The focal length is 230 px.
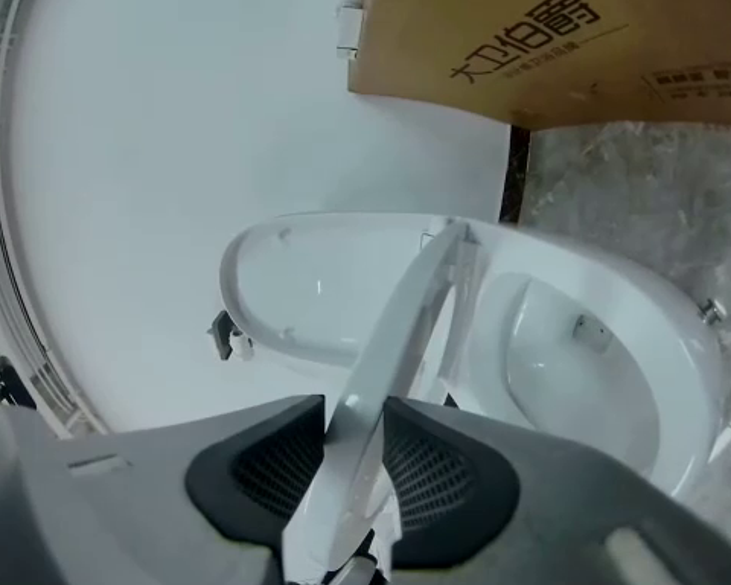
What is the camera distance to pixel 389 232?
0.466 meters

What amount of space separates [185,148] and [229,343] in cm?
66.7

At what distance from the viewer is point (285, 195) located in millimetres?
638

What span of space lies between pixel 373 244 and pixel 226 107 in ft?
2.022

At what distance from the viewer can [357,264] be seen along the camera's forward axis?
512 mm

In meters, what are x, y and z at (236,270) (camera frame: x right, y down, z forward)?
(-0.319, -0.054, 0.525)

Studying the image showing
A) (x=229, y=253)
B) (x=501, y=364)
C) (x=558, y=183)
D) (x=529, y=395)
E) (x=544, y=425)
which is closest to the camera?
(x=544, y=425)

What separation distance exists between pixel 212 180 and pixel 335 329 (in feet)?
1.931

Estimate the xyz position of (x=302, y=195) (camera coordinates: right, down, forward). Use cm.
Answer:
(-18.8, -29.0, 64.5)

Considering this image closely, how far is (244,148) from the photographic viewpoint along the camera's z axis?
0.563 meters

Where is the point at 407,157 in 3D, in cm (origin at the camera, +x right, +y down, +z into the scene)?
(12.9, -40.9, 63.6)

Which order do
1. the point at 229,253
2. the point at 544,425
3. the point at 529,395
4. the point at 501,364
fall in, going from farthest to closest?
the point at 229,253 > the point at 501,364 > the point at 529,395 > the point at 544,425

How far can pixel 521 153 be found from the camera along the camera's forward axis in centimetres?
64.8

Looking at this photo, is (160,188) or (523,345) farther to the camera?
(160,188)

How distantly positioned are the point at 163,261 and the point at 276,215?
462mm

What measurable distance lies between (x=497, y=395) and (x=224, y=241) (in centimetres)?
84.4

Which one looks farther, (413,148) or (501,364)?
(413,148)

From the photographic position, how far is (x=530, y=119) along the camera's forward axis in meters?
0.516

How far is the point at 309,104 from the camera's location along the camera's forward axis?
1.770ft

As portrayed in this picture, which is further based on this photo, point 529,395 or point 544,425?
point 529,395

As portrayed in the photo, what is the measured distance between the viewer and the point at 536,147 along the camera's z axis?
608 mm

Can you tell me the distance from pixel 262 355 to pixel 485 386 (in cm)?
71.6

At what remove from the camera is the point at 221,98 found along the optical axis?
1.598 feet
